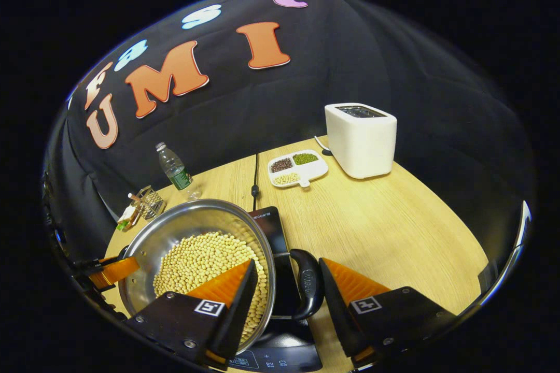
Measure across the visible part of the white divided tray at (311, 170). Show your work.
Actual size ≈ 15.1 cm
Opposite edges: (269, 176), (326, 164)
Size in the image = sqrt((326 - 269)^2 + (176 - 164)^2) = 58 px
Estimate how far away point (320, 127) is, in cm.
63.4
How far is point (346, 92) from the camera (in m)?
0.53
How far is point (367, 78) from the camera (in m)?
0.48
